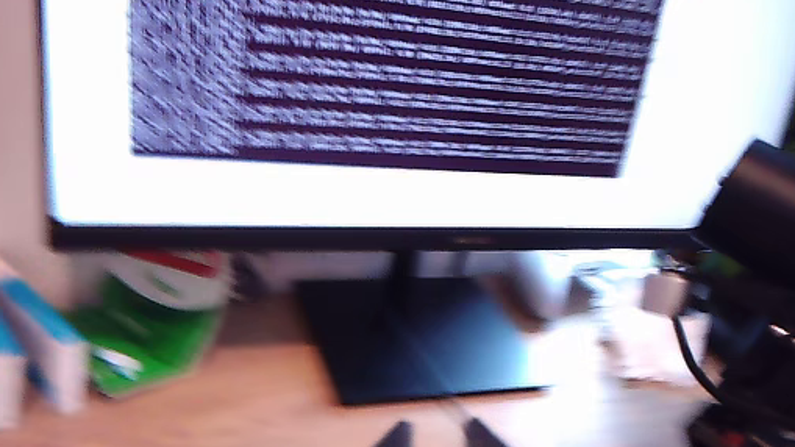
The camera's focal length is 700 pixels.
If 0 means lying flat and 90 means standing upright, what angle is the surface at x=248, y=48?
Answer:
about 86°
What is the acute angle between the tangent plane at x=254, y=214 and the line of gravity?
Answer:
about 4°
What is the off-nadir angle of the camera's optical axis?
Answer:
about 68°
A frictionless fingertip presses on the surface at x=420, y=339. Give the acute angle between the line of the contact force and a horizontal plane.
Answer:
about 90°
